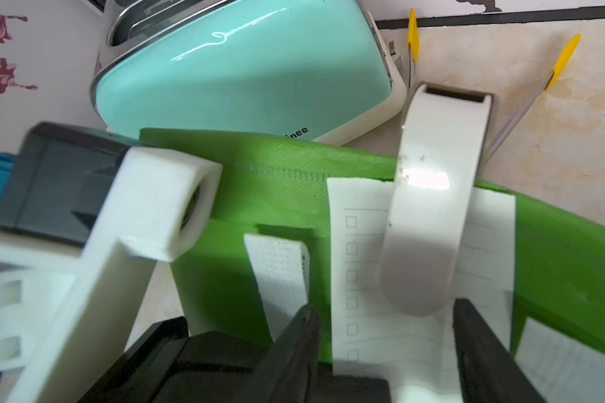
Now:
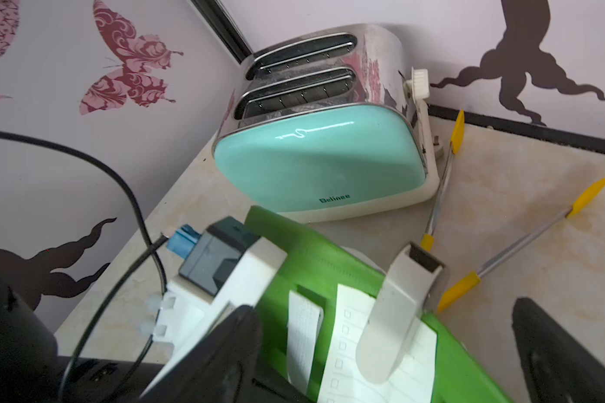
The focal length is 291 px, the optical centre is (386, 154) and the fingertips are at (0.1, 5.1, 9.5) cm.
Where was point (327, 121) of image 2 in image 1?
[251, 13]
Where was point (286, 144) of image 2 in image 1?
[199, 64]
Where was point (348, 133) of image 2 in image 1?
[284, 27]
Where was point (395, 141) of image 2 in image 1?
[350, 28]
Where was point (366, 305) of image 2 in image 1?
[379, 197]
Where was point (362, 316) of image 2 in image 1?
[378, 215]
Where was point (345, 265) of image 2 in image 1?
[322, 165]
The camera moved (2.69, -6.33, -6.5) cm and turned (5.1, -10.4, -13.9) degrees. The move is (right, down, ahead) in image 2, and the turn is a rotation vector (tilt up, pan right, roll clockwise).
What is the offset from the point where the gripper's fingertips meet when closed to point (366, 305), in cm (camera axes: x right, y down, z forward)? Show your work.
Same point in image 1: (379, 197)
Lens distortion: small, but non-square pixels can throw off triangulation
Estimated depth: about 18.6 cm
Right of the camera: about -1.3 cm
Down from the camera: about 9.0 cm
From the fingertips = (right, down, depth) - fingertips = (-1.3, 9.0, 18.6) - (0.1, 5.1, 9.5) = (-1.4, 3.9, 9.1) cm
If I closed now, would that point be between the fingertips? no
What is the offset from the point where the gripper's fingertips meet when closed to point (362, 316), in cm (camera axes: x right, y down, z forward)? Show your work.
Same point in image 1: (378, 215)
Lens distortion: small, but non-square pixels can throw off triangulation
Estimated depth: about 18.6 cm
Right of the camera: about -1.5 cm
Down from the camera: about 9.6 cm
From the fingertips = (right, down, depth) - fingertips = (-1.5, 9.6, 18.6) - (0.1, 5.1, 9.5) = (-1.6, 4.5, 9.1) cm
If I closed now, would that point be between the fingertips? no
